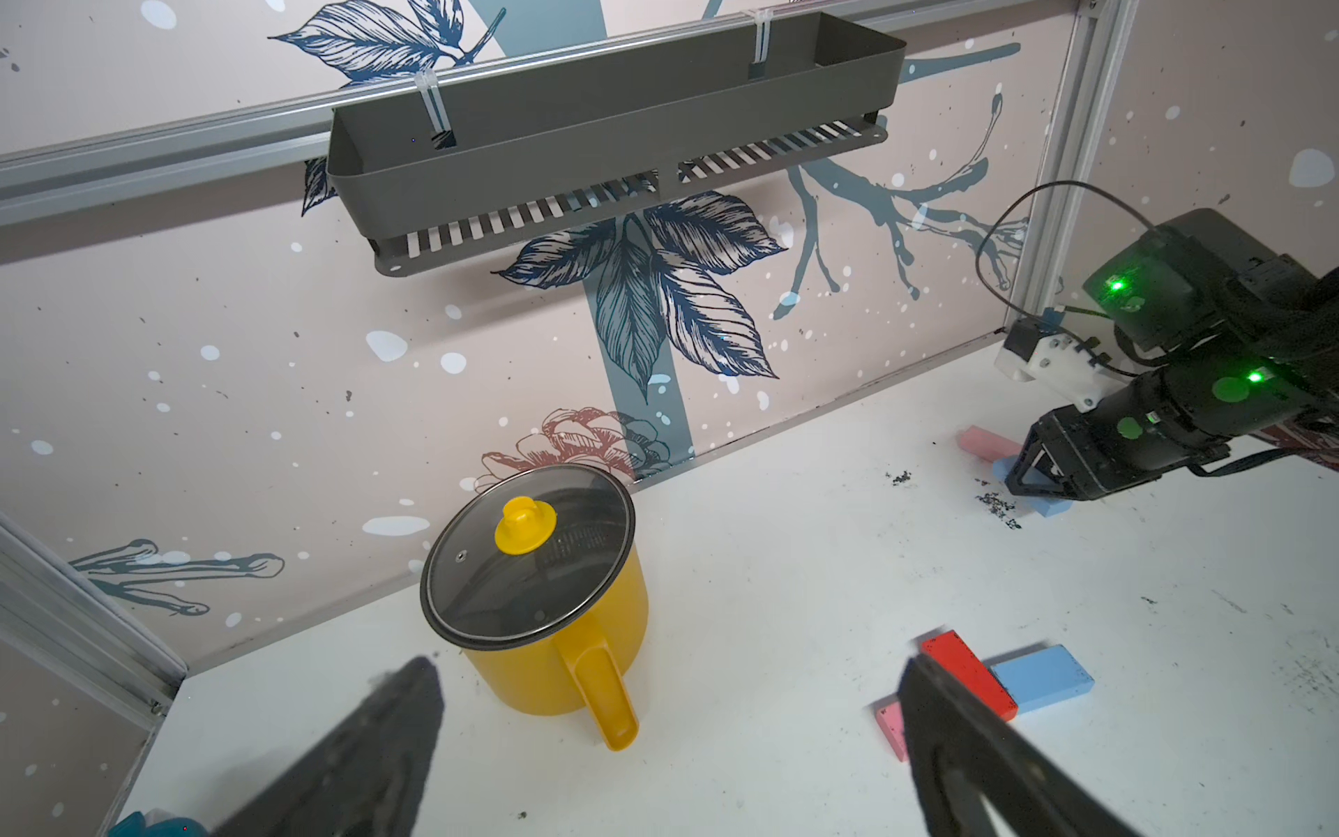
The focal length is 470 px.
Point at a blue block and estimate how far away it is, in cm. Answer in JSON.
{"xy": [1043, 678], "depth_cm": 34.1}
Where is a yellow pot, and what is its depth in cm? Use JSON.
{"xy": [532, 591], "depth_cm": 33.8}
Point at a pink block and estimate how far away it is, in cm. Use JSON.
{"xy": [886, 722], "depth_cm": 33.7}
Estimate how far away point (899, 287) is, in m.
0.656
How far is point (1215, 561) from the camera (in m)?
0.400
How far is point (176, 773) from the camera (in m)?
0.407
